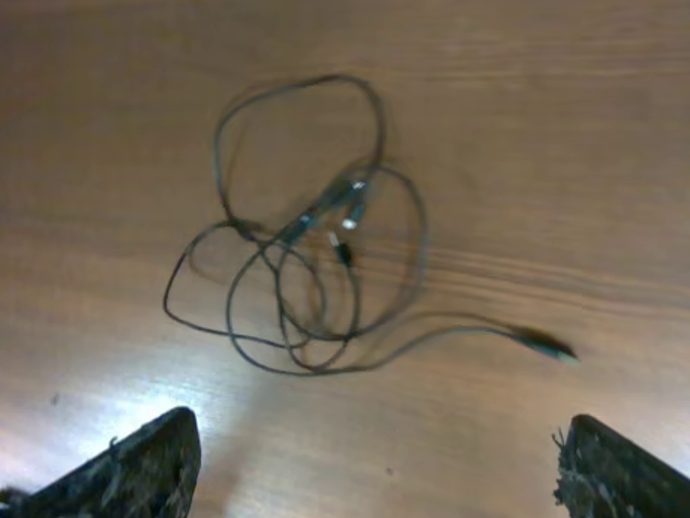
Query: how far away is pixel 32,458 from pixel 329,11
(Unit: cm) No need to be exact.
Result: 63 centimeters
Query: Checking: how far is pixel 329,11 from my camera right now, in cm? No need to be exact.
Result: 44 centimeters
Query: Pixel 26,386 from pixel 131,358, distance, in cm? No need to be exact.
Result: 18 centimeters
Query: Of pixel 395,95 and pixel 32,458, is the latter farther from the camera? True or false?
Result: true
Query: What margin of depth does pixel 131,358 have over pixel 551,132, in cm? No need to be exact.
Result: 19 centimeters
